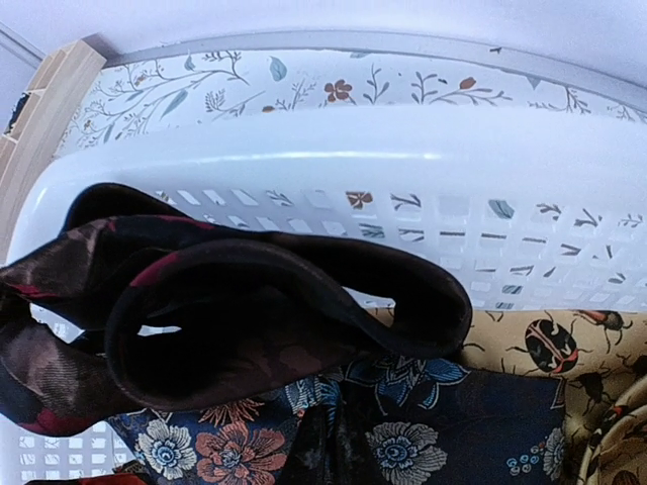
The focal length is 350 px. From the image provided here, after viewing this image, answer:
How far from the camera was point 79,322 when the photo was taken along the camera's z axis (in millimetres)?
68

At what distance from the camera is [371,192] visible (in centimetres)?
7.3

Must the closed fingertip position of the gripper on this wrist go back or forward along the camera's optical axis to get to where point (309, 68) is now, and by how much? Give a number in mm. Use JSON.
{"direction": "forward", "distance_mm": 120}

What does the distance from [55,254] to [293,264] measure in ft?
0.184

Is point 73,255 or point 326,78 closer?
point 73,255

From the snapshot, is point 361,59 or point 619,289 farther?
point 361,59

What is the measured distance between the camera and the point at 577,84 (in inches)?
6.20

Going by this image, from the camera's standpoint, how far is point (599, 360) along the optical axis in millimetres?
80

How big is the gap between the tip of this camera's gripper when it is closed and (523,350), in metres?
0.064

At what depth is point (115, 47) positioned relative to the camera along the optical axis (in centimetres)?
36.1

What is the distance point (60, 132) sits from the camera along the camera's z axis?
0.342 m

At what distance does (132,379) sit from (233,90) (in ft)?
0.736

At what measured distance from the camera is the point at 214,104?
23.8 cm

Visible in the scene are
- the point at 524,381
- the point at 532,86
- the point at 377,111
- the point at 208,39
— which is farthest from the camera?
the point at 208,39

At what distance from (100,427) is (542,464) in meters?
0.200

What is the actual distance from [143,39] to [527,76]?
407 mm

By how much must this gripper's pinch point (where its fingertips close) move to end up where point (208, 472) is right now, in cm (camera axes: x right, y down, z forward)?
(-4.4, 3.4, 0.9)

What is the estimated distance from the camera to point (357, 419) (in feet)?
0.263

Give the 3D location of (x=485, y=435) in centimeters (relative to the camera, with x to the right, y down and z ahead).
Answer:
(4.9, 6.0, 8.6)

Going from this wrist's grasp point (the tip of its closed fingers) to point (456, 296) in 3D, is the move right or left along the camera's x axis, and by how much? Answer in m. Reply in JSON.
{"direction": "right", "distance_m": 0.031}

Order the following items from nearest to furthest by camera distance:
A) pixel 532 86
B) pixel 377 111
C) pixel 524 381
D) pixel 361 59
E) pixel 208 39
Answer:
pixel 377 111
pixel 524 381
pixel 532 86
pixel 361 59
pixel 208 39

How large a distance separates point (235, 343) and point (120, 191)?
0.055 meters

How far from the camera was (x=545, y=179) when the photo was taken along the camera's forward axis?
5.5cm

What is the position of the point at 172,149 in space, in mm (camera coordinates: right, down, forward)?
(-40, -24, 82)

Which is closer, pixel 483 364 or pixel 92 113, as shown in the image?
pixel 483 364

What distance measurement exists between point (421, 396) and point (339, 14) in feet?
0.828

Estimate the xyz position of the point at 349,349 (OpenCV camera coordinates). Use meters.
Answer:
(0.006, 0.028, 0.086)
